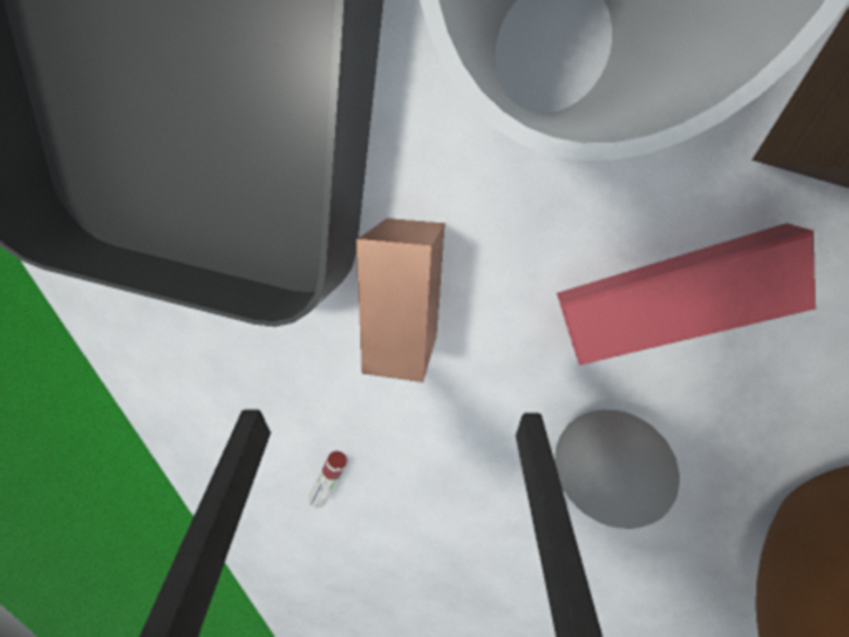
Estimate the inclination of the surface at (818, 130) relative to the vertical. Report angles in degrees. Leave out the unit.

0

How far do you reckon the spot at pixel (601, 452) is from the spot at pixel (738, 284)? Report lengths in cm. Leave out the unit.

9

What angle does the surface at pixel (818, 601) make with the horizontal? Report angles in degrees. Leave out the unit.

76

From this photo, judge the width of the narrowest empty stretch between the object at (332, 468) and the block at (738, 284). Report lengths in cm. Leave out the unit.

17

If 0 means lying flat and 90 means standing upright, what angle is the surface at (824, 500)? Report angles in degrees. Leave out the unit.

55

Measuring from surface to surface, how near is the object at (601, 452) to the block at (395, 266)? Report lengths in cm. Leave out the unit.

8

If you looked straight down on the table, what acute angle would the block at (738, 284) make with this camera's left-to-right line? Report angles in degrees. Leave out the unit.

23

